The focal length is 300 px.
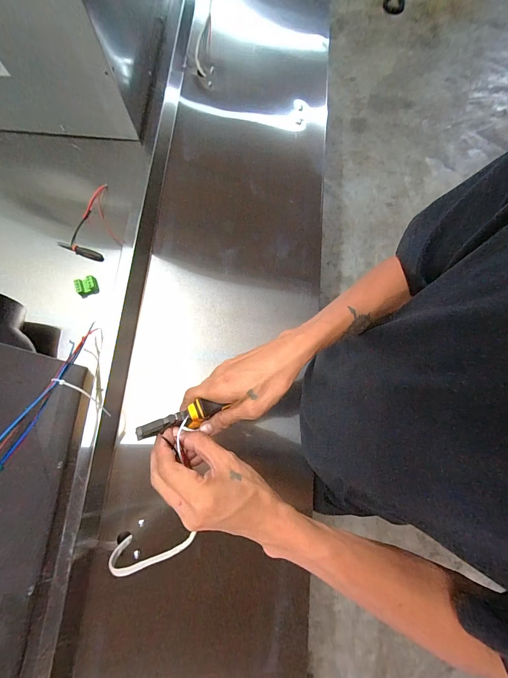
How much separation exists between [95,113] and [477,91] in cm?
228.7

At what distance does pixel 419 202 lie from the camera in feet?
5.276

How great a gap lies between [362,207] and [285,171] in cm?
45.8

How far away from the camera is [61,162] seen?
0.588 meters

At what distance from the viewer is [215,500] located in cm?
26.6

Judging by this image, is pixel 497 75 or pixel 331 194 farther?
pixel 497 75

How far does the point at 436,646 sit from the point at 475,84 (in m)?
2.581

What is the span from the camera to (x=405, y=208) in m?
1.604

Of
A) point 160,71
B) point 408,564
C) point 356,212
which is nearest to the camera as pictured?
point 408,564

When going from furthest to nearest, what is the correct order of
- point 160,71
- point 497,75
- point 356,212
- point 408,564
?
point 497,75 → point 356,212 → point 160,71 → point 408,564

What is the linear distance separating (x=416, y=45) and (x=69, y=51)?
7.911 feet

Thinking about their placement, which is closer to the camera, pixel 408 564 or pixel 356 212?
pixel 408 564

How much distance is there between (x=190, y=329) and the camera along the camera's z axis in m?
0.513

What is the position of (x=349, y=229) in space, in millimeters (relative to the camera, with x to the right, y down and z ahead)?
(504, -576, 1574)

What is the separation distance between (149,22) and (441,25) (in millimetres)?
2272

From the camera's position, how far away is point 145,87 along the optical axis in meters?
0.817

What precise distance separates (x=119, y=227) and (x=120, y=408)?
435mm

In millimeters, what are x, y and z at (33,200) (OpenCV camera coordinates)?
(-498, -312, 677)

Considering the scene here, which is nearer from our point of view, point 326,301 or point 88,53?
point 88,53

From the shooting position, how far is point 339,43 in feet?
5.917

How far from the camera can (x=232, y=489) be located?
283 mm

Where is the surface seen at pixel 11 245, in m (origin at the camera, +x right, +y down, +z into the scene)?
(-0.596, -0.231, 0.736)

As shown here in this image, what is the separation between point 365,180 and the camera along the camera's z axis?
5.303 feet
